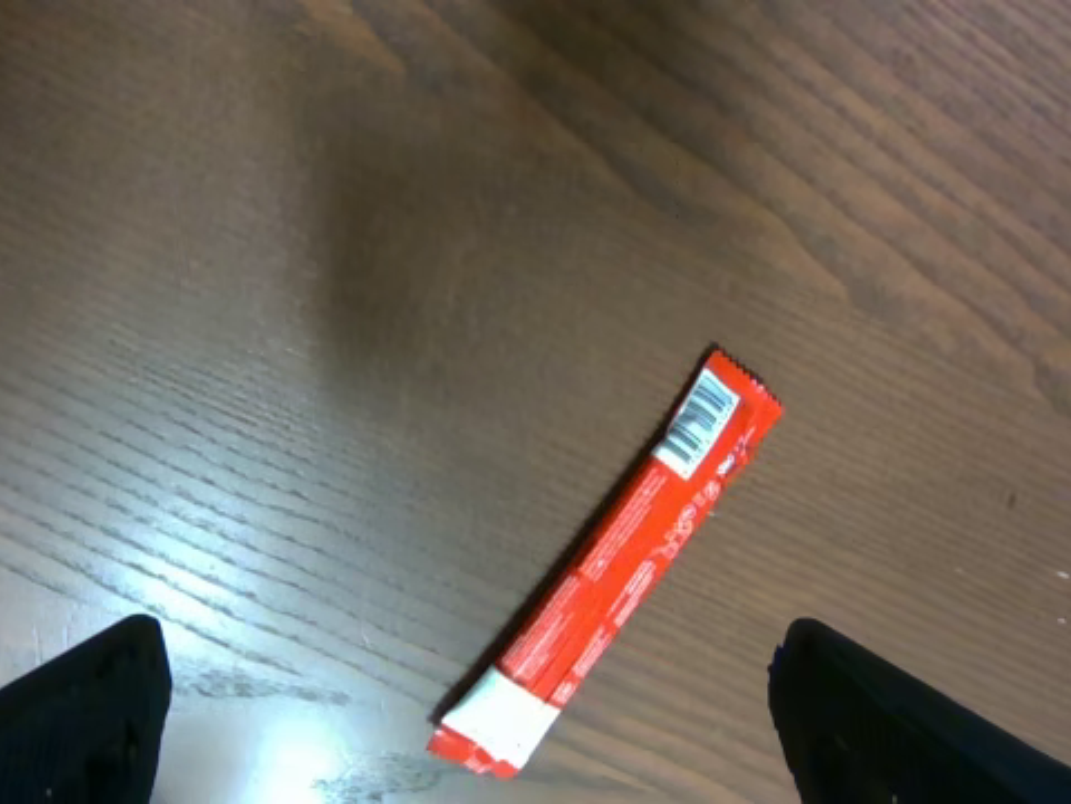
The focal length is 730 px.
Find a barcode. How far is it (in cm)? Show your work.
Pixel: (706, 414)
Edge pixels: (672, 469), (722, 385)
Apparent size = sqrt((722 - 672)**2 + (469 - 385)**2) = 98 px
Actual size ~ 3.2 cm
Depth = focal length * actual size / apparent size = 730 * 3.2 / 98 = 23.8 cm
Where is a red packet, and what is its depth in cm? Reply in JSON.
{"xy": [491, 729], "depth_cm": 23.1}
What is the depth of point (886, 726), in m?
0.071
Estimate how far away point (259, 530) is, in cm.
22.1
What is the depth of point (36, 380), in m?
0.207
